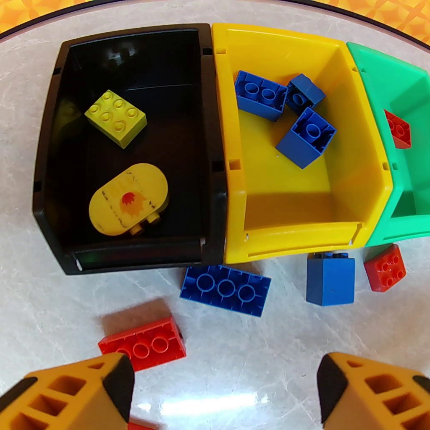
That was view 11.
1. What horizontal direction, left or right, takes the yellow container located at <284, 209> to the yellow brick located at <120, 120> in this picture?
left
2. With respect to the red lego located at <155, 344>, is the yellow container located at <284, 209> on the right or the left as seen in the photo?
right
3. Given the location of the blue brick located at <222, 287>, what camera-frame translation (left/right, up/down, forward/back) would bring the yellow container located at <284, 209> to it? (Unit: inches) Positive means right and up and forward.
-2.1, -2.4, -1.1
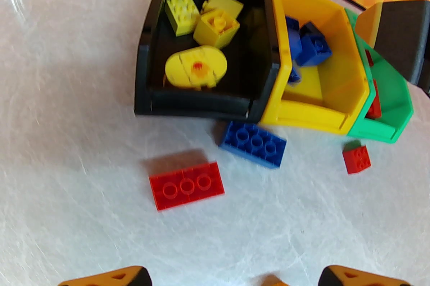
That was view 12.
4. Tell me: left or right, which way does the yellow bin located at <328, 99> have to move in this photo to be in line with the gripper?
left
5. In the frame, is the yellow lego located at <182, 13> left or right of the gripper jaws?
left
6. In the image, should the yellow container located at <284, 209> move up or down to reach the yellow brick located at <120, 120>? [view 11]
up
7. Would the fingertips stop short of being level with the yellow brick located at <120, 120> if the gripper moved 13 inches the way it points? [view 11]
nope
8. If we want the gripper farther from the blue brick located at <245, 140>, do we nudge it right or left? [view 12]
left
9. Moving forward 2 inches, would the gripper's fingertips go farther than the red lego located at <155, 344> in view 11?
nope
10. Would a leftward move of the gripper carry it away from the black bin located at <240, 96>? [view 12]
yep
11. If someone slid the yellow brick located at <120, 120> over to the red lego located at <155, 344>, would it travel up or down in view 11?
down
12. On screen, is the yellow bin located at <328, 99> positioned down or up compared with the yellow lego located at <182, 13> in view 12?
down
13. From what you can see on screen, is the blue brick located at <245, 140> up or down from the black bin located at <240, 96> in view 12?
down
